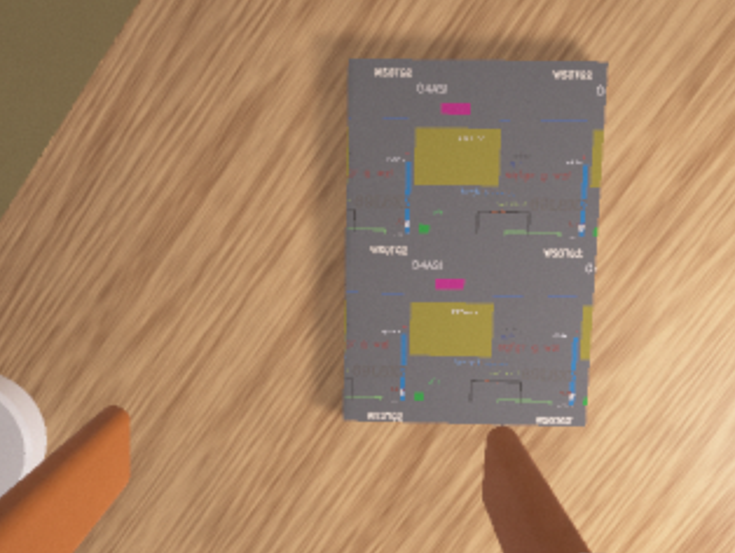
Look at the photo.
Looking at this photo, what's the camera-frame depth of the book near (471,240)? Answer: 0.379 m
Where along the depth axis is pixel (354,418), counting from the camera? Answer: 0.398 m
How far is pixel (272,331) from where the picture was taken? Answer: 0.399 m
